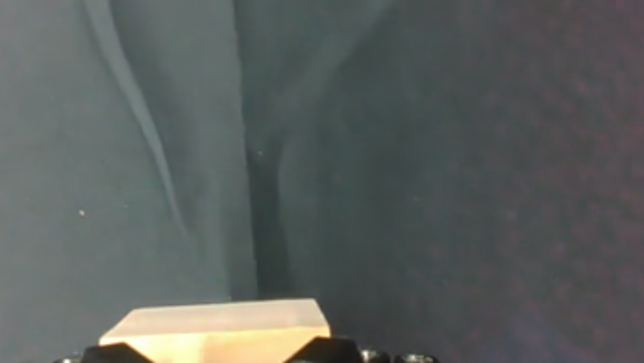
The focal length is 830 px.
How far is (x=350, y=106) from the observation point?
1.102 feet

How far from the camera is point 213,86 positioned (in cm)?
33.1

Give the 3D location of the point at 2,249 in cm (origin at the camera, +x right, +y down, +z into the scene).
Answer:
(-12.4, 2.7, 31.8)

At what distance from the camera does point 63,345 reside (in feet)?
1.043

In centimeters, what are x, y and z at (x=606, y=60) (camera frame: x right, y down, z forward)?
(11.4, -4.9, 34.8)

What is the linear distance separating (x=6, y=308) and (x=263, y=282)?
100mm

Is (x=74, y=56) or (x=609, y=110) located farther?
(x=609, y=110)

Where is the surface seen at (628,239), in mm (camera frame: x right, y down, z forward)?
(118, 22, 344)

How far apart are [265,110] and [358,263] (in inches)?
2.77

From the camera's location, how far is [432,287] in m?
0.334

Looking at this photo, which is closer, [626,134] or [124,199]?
[124,199]

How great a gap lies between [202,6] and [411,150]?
10.2 cm

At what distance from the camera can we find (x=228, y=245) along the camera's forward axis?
0.327 meters

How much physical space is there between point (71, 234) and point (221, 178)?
6.2 centimetres

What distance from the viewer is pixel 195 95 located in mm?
329

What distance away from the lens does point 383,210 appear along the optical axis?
33.5 cm

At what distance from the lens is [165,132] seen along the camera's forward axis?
327mm

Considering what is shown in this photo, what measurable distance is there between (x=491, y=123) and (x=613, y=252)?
0.068 m

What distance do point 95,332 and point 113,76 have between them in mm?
100

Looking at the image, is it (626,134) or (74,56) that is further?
(626,134)

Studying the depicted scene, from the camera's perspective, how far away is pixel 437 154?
1.110 ft
